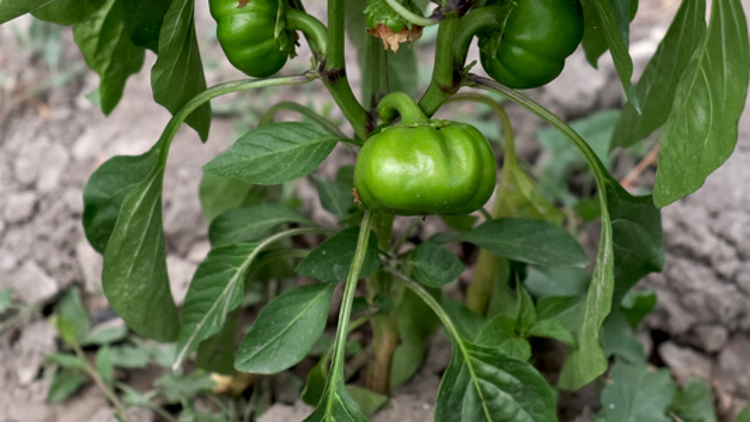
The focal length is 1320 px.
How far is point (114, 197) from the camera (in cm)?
69.6
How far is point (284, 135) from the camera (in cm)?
61.4
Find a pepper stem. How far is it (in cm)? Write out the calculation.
Position in the image: (401, 109)
Opposite edges: (377, 104), (428, 118)
Apparent size = √((428 - 377)² + (118 - 104)²) = 53 px
Actual size ≈ 2.4 cm
Depth = focal length · actual size / apparent size = 1320 · 2.4 / 53 = 59.8 cm
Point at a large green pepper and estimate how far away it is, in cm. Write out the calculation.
Position in the image: (424, 165)
Opposite edges: (359, 156), (496, 173)
Apparent size = √((496 - 359)² + (173 - 156)²) = 138 px
Actual size ≈ 6.0 cm
Depth = focal length · actual size / apparent size = 1320 · 6.0 / 138 = 57.4 cm
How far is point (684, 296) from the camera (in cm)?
83.9
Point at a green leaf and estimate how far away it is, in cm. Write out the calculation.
Position in the image: (141, 263)
Opposite edges: (144, 335), (156, 144)
Apparent size = √((156 - 144)² + (335 - 144)²) = 191 px
Actual size ≈ 10.0 cm
Depth = focal length · actual size / apparent size = 1320 · 10.0 / 191 = 69.1 cm
